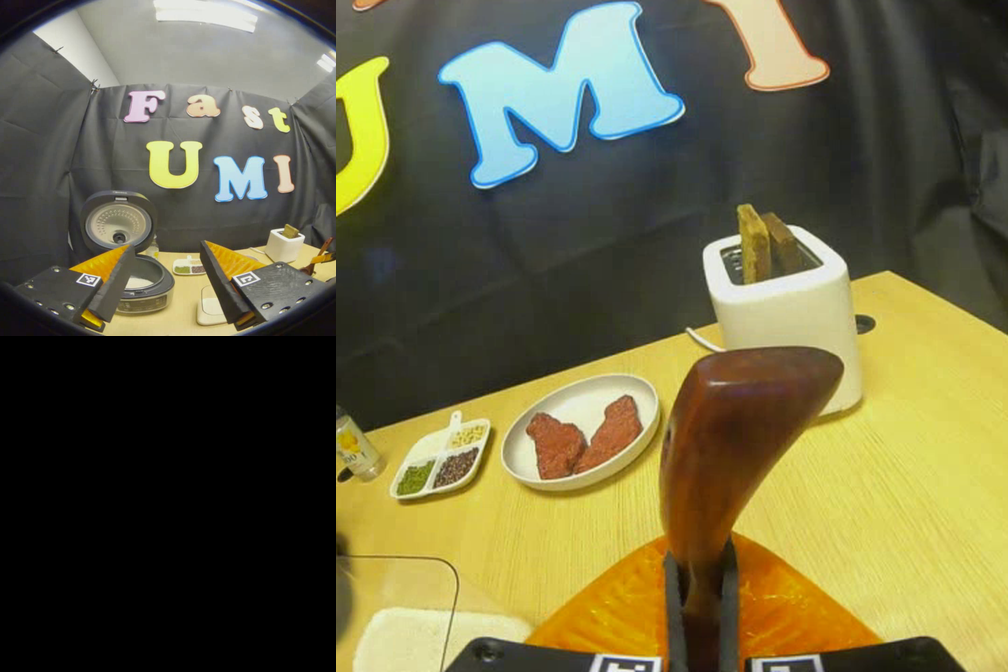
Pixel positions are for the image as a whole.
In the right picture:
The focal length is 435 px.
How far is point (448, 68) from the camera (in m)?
0.468
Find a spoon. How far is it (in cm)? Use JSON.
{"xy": [732, 441], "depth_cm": 8.3}
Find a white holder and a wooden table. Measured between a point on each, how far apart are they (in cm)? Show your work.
White holder: pixel (781, 312), depth ≈ 32.7 cm
Wooden table: pixel (983, 493), depth ≈ 25.4 cm
Gap across the image ≈ 21.1 cm
Depth gap = 32.7 - 25.4 = 7.3 cm
Distance = √(gap across the image² + depth gap²) = √(21.1² + 7.3²) = 22.3 cm
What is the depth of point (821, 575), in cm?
24.6
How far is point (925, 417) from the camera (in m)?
0.352
